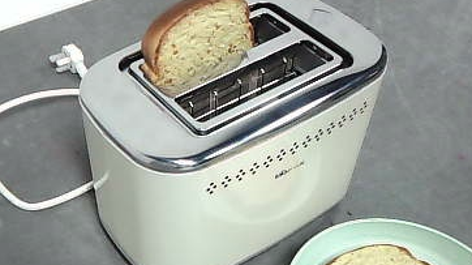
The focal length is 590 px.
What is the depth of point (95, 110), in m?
0.463
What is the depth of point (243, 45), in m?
0.509
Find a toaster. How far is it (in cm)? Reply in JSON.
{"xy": [213, 171], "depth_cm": 43.3}
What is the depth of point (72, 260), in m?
0.588
